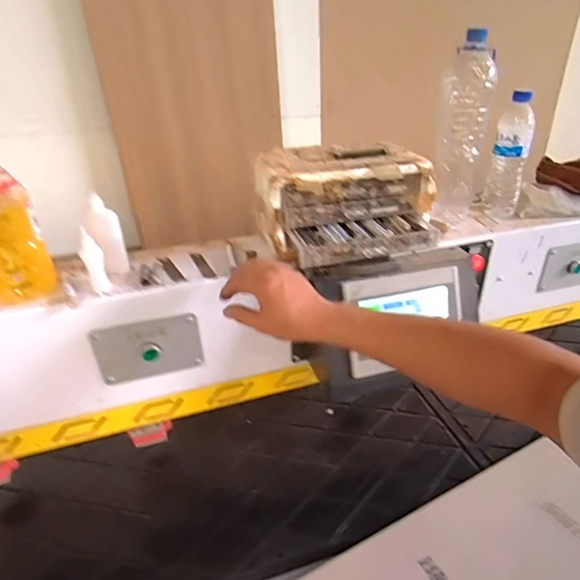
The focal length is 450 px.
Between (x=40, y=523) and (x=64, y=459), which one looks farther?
(x=64, y=459)

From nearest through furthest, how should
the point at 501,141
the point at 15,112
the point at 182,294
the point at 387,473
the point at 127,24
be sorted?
1. the point at 182,294
2. the point at 501,141
3. the point at 387,473
4. the point at 127,24
5. the point at 15,112

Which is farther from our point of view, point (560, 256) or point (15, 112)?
point (15, 112)

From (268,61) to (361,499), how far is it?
148.4 centimetres

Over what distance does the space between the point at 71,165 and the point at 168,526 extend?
1355 mm

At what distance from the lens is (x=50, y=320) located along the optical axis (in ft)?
2.098

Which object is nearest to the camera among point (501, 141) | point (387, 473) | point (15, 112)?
point (501, 141)

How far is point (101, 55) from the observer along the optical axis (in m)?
1.529

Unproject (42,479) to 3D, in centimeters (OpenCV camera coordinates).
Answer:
(-51.0, 39.5, 94.7)

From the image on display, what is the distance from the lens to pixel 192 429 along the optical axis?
1.025 m

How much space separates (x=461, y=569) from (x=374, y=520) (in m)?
0.182

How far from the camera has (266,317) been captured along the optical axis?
1.788ft

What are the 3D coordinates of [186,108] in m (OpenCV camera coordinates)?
(-0.353, -0.626, 1.641)

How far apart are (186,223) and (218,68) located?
547mm

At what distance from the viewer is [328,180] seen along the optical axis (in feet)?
2.209

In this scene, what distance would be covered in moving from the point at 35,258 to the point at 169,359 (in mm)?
229

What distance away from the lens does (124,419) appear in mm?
747

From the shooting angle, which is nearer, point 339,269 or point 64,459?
point 339,269

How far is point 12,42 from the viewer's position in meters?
1.527

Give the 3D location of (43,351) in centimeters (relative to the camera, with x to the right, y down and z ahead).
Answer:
(-34.8, 9.0, 66.2)

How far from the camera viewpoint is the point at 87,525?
2.797 feet

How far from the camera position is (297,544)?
31.19 inches

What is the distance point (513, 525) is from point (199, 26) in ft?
5.368
